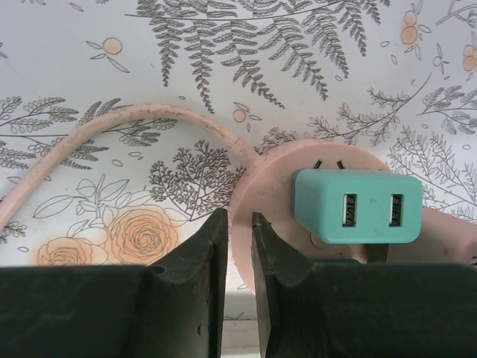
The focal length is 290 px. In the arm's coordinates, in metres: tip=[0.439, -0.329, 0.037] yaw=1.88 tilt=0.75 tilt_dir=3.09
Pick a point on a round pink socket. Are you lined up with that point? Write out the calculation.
Round pink socket: pixel (262, 190)
Going straight down, the gripper lands at: (238, 216)
Error right in the picture ≈ 0.011 m
Error up in the picture ≈ 0.013 m
Picture right, in the arm's axes = (cos(yaw), sin(yaw)) = (cos(1.88), sin(1.88)) = (-0.304, 0.953)
Picture up, in the arm's axes = (-sin(yaw), cos(yaw)) = (-0.953, -0.304)
Move = error right × picture right + error up × picture up = 0.011 × (-0.304, 0.953) + 0.013 × (-0.953, -0.304) = (-0.016, 0.007) m
Target = tip + move = (0.439, -0.329) + (-0.016, 0.007) = (0.423, -0.322) m
Distance to move = √((-0.016)² + 0.007²) = 0.017 m
Lined up (within 0.02 m)? 0.017 < 0.02, so yes
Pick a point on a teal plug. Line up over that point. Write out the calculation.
Teal plug: pixel (343, 205)
Going straight down, the gripper lands at: (238, 216)
Error right in the picture ≈ 0.026 m
Error up in the picture ≈ 0.016 m
Picture right, in the arm's axes = (cos(yaw), sin(yaw)) = (cos(1.88), sin(1.88)) = (-0.304, 0.953)
Picture up, in the arm's axes = (-sin(yaw), cos(yaw)) = (-0.953, -0.304)
Move = error right × picture right + error up × picture up = 0.026 × (-0.304, 0.953) + 0.016 × (-0.953, -0.304) = (-0.023, 0.020) m
Target = tip + move = (0.439, -0.329) + (-0.023, 0.020) = (0.416, -0.309) m
Distance to move = √((-0.023)² + 0.020²) = 0.030 m
Lined up before the move (within 0.02 m)? 0.030 ≥ 0.02, so no
